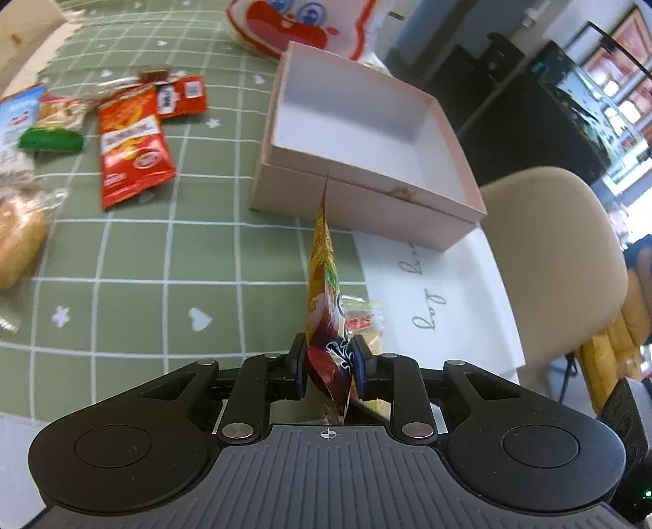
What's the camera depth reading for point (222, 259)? 203 millimeters.
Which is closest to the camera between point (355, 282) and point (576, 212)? Point (355, 282).
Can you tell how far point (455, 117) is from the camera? 1985 millimeters.
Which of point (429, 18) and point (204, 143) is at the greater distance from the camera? Point (429, 18).
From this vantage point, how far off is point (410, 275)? 263 millimeters.
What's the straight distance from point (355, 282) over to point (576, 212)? 542 millimeters.
